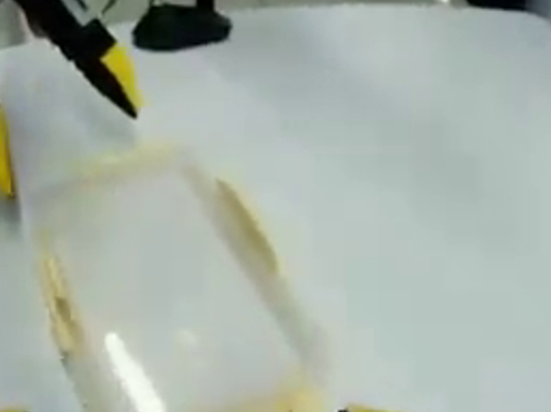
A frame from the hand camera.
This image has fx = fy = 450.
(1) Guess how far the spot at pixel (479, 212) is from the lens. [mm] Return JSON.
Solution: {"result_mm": 307}
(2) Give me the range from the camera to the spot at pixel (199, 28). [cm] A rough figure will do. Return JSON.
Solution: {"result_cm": 42}
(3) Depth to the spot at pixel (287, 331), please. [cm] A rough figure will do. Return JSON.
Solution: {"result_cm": 21}
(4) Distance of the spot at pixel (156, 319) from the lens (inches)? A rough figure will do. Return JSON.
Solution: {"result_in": 8}
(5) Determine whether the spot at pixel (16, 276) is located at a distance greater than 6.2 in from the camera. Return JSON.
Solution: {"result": true}
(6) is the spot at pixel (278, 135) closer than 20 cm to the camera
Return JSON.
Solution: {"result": false}
